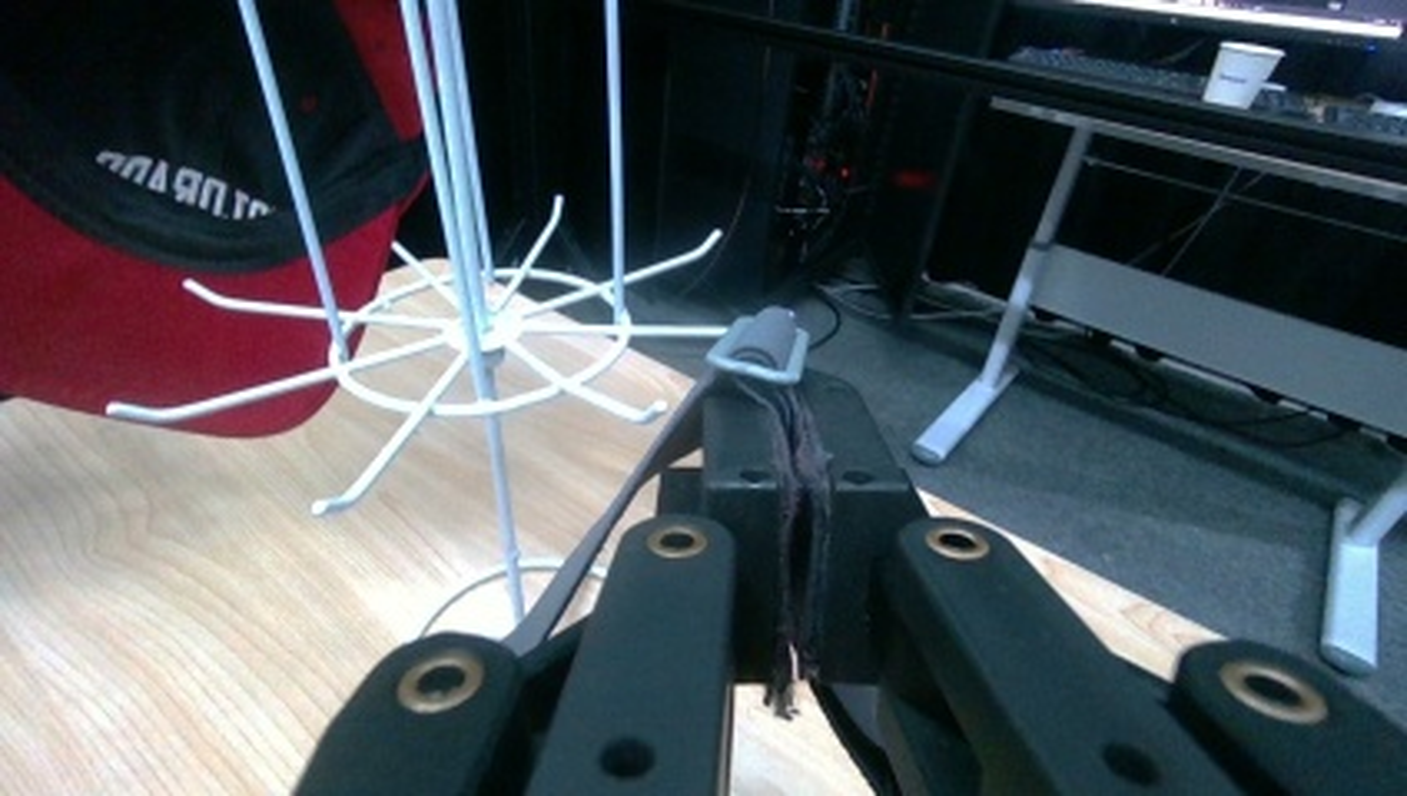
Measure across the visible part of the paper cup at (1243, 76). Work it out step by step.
Actual size ≈ 6.7 cm
Opposite edges: (1215, 67), (1265, 83)
Apparent size = √((1265 − 1215)² + (83 − 67)²) = 52 px
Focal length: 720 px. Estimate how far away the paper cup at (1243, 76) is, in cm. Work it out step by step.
Depth = focal length × actual size ÷ apparent size = 720 × 6.7 ÷ 52 = 92.8 cm
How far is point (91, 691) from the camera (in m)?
0.34
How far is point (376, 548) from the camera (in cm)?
42.7
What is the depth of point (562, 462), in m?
0.50
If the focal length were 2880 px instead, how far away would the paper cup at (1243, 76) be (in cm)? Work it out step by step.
Depth = focal length × actual size ÷ apparent size = 2880 × 6.7 ÷ 52 = 371.1 cm
